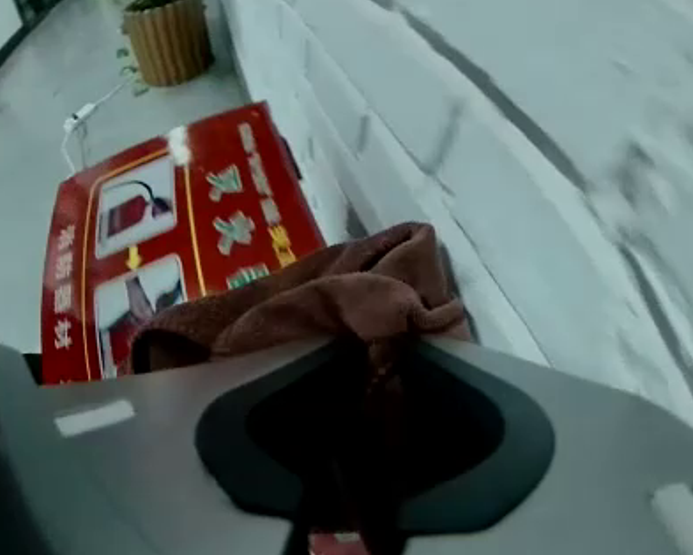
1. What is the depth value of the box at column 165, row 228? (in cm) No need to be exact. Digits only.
14
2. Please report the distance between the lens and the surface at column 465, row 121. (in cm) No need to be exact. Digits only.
8
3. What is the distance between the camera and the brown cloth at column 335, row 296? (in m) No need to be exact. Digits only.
0.10
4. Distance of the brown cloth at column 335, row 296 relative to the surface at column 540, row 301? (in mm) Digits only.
79
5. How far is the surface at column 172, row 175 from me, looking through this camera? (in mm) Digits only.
150
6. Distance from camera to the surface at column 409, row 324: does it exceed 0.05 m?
yes
